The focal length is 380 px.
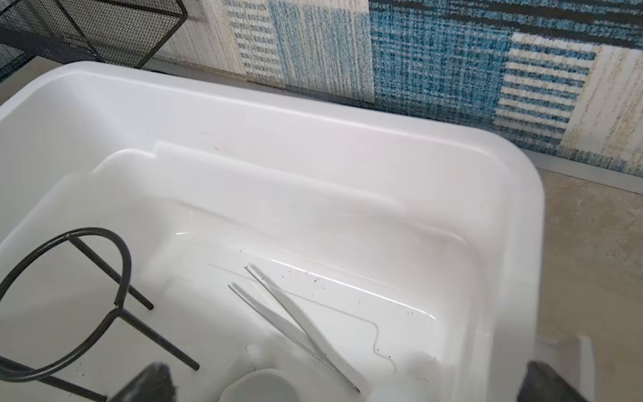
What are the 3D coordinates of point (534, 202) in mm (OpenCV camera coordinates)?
(88, 0, 152)

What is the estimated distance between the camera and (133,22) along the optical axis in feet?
1.74

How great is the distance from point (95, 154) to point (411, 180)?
24.5cm

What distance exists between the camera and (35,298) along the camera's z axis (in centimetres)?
29.2

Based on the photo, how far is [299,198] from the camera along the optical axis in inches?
10.45

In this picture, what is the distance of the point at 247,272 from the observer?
35.7cm

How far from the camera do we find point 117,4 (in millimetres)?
519

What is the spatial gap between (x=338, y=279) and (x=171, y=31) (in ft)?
1.11

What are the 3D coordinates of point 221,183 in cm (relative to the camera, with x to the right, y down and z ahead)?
(-7.5, -1.4, 29.8)

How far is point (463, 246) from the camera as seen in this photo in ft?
0.71

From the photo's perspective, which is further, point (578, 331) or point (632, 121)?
point (632, 121)

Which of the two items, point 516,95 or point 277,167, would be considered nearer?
point 277,167

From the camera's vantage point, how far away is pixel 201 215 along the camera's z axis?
357mm

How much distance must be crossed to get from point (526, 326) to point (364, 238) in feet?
0.48

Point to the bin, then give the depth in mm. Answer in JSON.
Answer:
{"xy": [515, 260], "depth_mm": 142}

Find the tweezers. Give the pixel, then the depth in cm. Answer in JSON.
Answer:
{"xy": [299, 328], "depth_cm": 32.0}

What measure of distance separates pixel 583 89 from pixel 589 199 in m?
0.09

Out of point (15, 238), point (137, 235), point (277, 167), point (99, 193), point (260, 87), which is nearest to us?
point (277, 167)

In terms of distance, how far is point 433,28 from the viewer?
0.36 metres

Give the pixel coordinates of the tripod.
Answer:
[118, 307]
